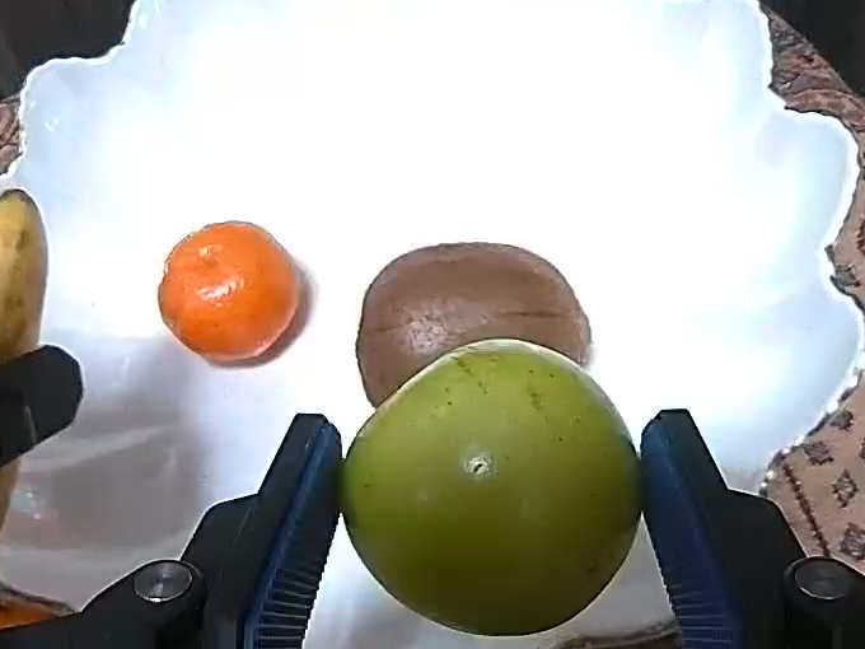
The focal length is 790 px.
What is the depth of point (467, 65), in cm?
29.5
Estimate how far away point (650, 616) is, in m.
0.143
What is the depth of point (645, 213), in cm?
25.8
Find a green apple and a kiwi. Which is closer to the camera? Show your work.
Green apple: at (490, 485), depth ≈ 10.0 cm
Kiwi: at (466, 309), depth ≈ 20.1 cm
Comparison: 10.0 < 20.1
Closer to the camera: green apple
